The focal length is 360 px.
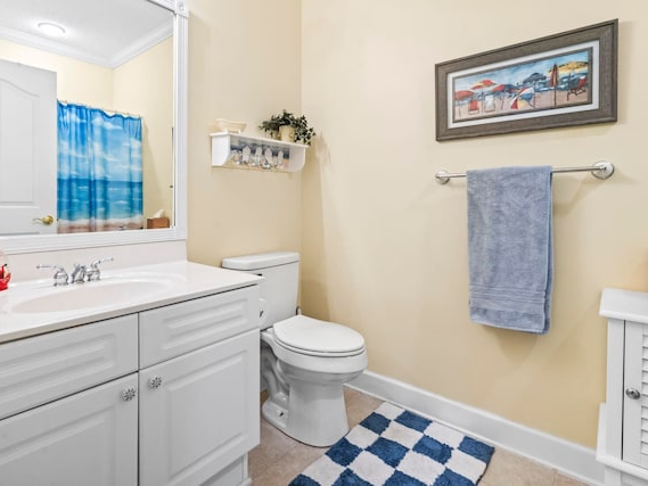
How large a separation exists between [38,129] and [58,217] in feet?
1.05

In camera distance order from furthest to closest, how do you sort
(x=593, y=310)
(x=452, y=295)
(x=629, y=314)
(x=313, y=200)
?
1. (x=313, y=200)
2. (x=452, y=295)
3. (x=593, y=310)
4. (x=629, y=314)

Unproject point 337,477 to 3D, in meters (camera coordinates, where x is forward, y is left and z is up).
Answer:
(1.45, -0.05, -0.94)

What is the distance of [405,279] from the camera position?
1963 millimetres

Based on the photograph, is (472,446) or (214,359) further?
(472,446)

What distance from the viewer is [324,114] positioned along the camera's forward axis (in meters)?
2.24

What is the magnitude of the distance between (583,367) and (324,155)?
5.47 ft

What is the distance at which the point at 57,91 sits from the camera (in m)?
1.31

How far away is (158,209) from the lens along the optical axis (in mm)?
1629

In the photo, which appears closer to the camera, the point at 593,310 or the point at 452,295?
the point at 593,310

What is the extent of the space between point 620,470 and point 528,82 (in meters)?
1.44

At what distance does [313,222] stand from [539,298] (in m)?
1.31

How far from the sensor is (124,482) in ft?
3.27

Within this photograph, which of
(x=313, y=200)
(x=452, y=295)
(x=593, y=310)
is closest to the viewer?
(x=593, y=310)

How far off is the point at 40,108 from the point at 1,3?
0.34 meters

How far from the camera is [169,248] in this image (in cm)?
166

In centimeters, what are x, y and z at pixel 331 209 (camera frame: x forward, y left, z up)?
(224, -5, 20)

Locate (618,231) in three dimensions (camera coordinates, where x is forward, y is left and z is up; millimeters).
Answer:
(1413, -1120, 43)

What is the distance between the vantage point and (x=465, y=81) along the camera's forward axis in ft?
5.61

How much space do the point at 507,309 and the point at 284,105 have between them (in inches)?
65.1

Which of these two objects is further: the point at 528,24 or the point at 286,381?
the point at 286,381

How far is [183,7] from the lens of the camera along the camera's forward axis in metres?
1.65

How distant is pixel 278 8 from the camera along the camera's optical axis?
2.14 metres
